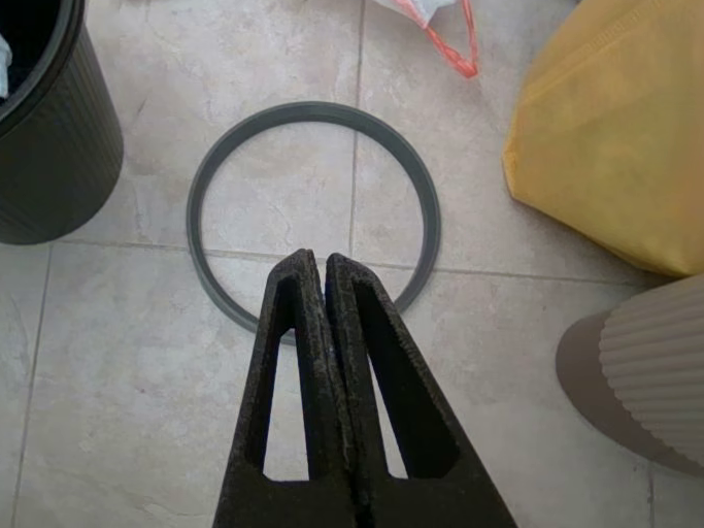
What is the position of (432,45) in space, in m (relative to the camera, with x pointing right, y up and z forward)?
(0.084, 0.235, 0.739)

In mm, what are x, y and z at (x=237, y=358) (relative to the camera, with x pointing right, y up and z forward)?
(-115, -94, 641)

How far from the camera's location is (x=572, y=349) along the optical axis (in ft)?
2.129

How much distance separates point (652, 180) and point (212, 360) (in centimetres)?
42.1

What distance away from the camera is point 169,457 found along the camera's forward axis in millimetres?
611

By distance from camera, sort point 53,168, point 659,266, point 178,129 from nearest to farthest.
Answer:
point 53,168 → point 659,266 → point 178,129

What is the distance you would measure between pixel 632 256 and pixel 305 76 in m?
0.370

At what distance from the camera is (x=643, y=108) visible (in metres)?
0.563

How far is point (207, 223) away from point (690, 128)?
0.428 metres

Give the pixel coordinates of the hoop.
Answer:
(313, 109)

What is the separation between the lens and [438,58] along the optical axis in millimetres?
737

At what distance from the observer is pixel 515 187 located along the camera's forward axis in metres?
0.692

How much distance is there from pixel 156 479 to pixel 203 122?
36.8 centimetres

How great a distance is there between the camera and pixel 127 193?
2.179ft

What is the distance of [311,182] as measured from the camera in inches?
27.23

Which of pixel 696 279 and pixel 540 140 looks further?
pixel 540 140

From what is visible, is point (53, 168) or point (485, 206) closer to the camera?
point (53, 168)

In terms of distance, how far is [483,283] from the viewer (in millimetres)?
690
